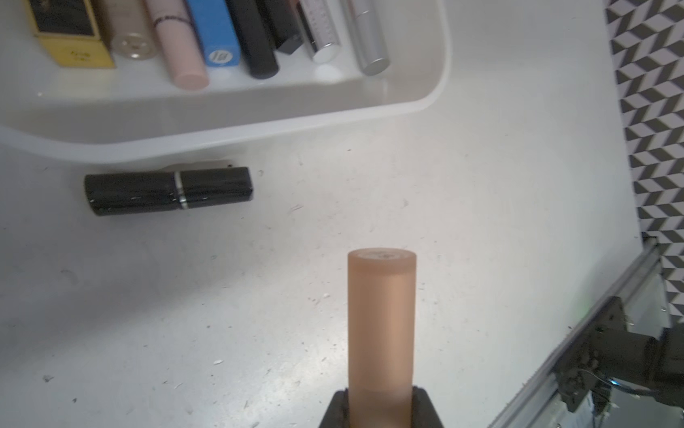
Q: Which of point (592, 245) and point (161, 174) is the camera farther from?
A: point (592, 245)
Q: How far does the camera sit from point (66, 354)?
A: around 155 mm
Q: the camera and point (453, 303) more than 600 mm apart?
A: no
